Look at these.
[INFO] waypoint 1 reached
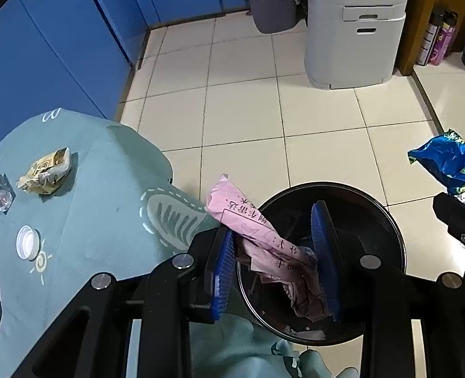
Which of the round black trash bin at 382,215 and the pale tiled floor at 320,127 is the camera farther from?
the pale tiled floor
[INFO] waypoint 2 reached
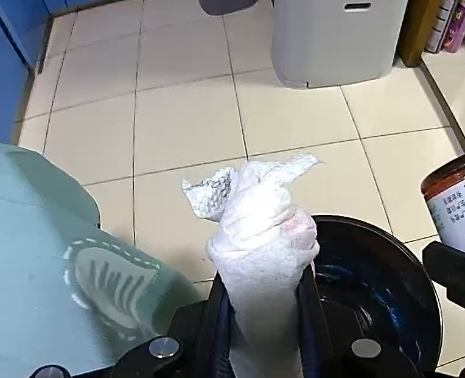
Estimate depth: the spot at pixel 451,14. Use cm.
~86.0 centimeters
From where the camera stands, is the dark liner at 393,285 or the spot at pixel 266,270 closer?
the spot at pixel 266,270
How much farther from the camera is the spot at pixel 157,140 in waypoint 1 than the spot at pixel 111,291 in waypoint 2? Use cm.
76.3 centimeters
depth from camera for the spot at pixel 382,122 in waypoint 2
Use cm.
~94.6 centimeters
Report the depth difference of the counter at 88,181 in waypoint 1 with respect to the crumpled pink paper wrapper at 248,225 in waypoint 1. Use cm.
~16.4 centimeters
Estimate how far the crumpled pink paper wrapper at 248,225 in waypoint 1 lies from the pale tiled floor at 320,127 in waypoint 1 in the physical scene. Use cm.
~88.5 centimeters
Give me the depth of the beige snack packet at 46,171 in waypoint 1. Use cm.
~24.3 centimeters
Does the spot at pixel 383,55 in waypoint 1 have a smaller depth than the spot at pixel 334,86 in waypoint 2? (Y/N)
Y
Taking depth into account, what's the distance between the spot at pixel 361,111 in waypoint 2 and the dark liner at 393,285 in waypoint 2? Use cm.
~69.2 centimeters
